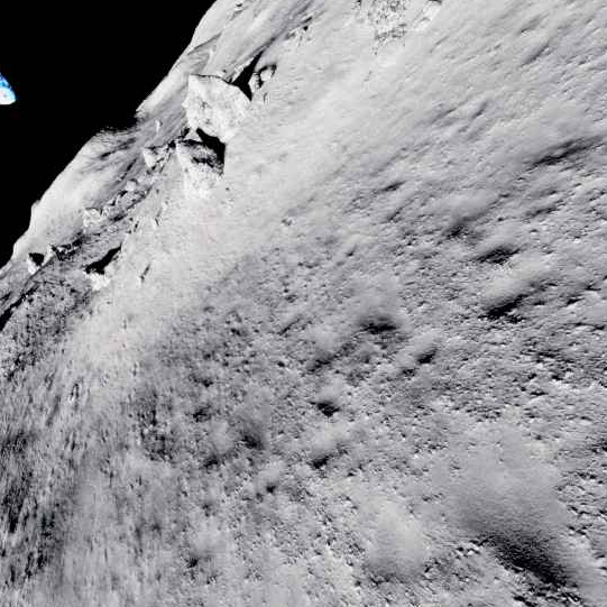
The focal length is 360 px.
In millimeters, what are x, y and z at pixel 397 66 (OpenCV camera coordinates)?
(3125, -7938, 12023)

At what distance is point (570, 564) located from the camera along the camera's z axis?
11.7 ft

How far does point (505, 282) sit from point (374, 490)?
12.5 ft

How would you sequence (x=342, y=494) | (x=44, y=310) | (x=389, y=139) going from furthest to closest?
(x=44, y=310)
(x=389, y=139)
(x=342, y=494)

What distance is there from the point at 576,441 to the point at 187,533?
8494mm

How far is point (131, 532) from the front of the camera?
1046cm

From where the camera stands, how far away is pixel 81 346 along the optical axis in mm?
26479

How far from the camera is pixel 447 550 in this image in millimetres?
4449

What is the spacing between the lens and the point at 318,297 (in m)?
9.70

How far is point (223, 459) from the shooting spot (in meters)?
9.15

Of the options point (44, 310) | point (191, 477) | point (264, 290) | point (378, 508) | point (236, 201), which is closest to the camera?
point (378, 508)

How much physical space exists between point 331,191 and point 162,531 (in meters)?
11.1

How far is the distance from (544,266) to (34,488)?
77.8ft

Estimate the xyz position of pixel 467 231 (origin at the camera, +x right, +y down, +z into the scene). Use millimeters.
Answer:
(3034, -1348, 6810)

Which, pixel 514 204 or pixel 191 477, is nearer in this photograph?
pixel 514 204

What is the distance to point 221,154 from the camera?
63.1ft

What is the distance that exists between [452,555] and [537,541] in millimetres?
996

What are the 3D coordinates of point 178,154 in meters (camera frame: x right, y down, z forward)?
(-6.70, -8.01, 18.79)

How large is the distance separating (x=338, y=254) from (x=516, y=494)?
6.88 m

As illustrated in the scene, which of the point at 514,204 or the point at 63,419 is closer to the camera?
the point at 514,204

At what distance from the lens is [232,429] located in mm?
9542

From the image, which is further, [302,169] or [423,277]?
[302,169]

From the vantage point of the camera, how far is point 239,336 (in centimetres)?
1191
